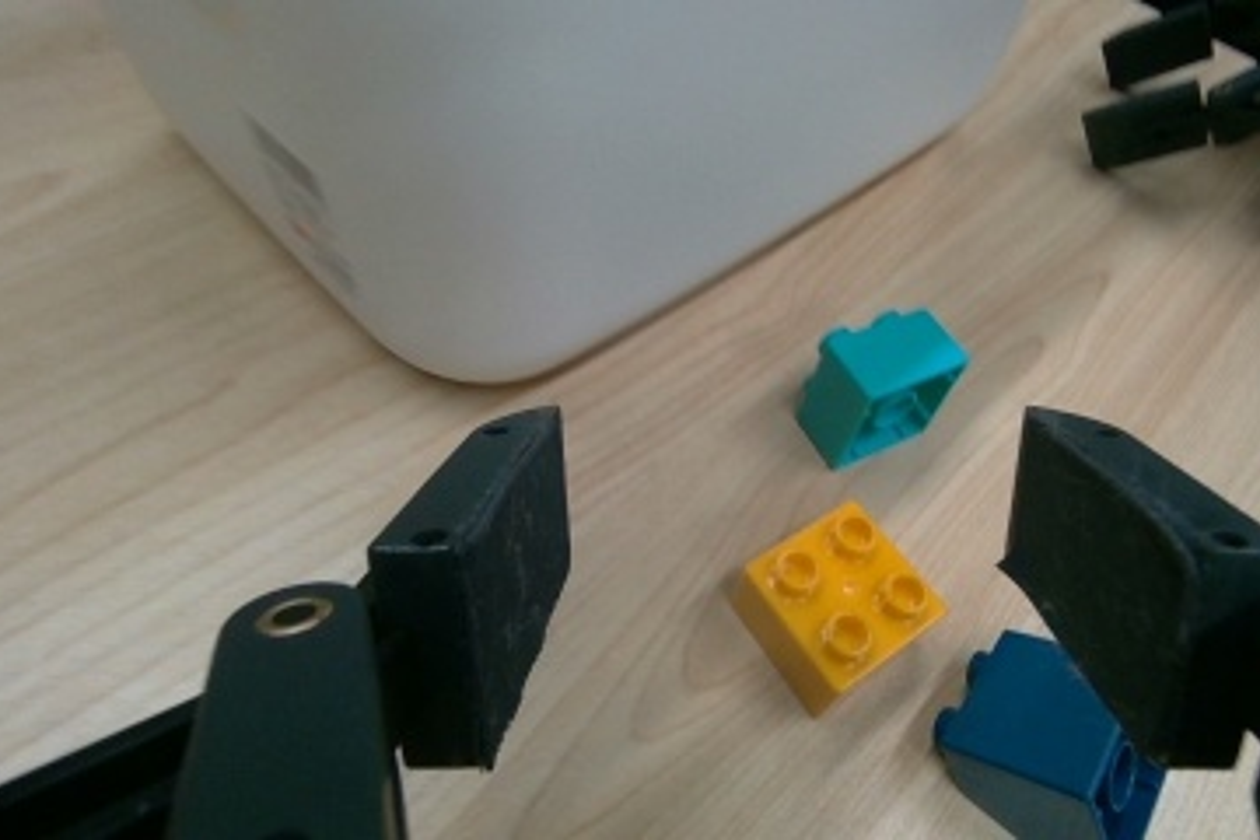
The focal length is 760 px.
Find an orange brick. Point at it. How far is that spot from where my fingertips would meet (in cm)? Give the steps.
Where the fingertips would meet: at (783, 471), depth: about 11.4 cm
Orange brick: at (838, 600), depth: about 15.6 cm
Ahead = object depth - fingertip depth = 15.6 - 11.4 = 4.2 cm
Right of the fingertips: about 1.5 cm
Down from the fingertips: about 2.9 cm
Total distance = sqrt(ahead^2 + right^2 + down^2) = sqrt(4.2^2 + 1.5^2 + 2.9^2) = 5.3 cm
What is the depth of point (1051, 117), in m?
0.32
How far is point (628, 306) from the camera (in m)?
0.19
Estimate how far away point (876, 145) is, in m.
0.24
